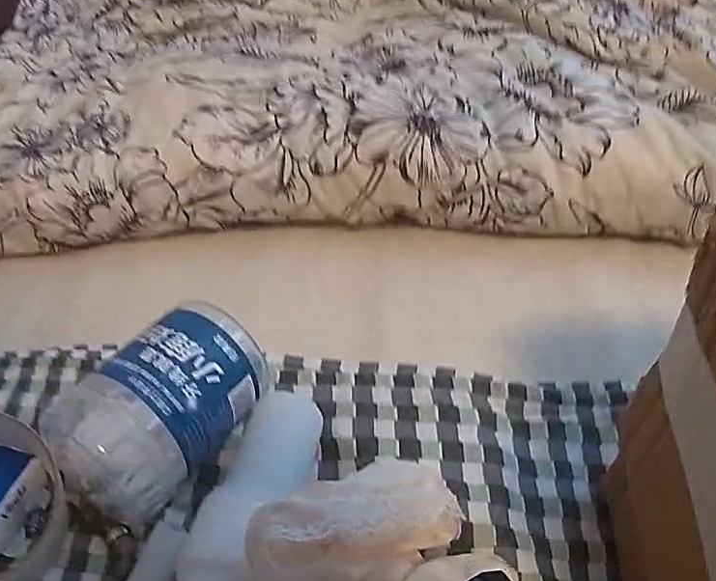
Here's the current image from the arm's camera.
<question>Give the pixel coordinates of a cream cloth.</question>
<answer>(358, 542)</answer>
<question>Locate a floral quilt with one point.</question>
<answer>(262, 69)</answer>
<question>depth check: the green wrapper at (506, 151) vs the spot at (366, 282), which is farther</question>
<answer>not in this picture</answer>
